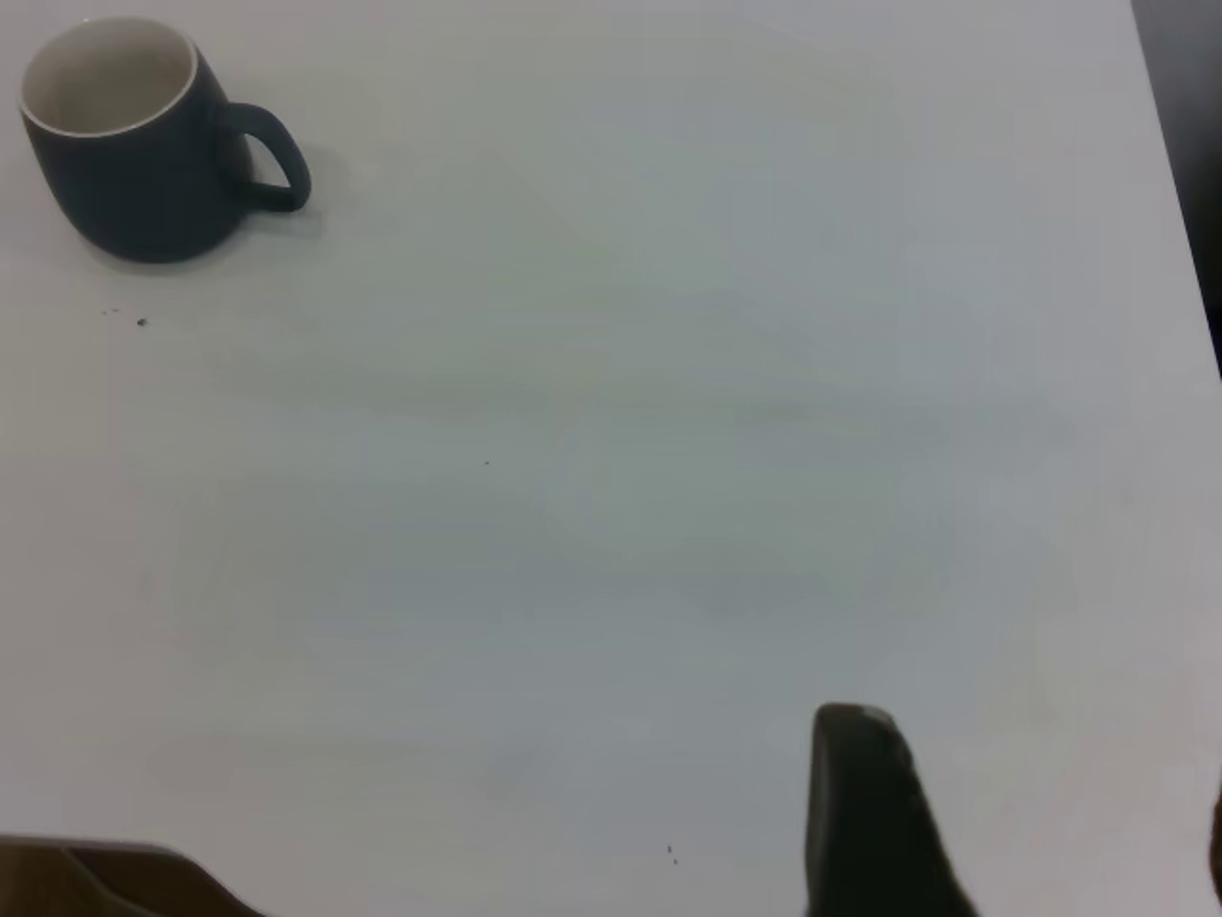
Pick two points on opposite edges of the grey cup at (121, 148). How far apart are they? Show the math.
True size ≈ 9.3 cm
Edges: (49, 183), (226, 98)
Size in pixels = √((226 − 49)² + (183 − 98)²) = 196 px
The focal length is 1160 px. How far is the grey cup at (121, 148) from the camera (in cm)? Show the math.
Distance from the camera = focal length × true size / size in pixels = 1160 × 9.3 / 196 = 55.0 cm
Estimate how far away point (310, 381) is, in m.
0.56
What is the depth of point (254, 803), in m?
0.47
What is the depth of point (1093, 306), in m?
0.57
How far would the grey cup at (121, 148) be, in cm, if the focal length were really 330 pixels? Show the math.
Distance from the camera = focal length × true size / size in pixels = 330 × 9.3 / 196 = 15.7 cm
